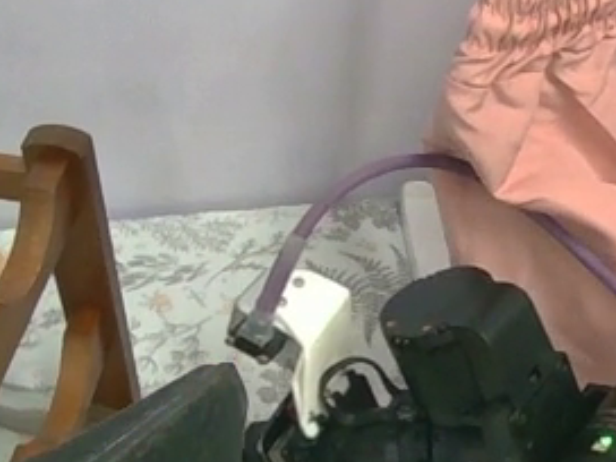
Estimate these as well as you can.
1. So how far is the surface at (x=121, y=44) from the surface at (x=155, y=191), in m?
About 0.142 m.
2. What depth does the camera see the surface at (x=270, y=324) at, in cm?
Depth: 48.5 cm.
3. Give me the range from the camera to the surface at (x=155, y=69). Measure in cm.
About 75.7 cm from the camera.
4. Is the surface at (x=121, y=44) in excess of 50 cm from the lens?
Yep
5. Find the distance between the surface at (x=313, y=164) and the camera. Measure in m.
0.843 m, roughly.
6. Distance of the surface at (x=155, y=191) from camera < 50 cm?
Nope
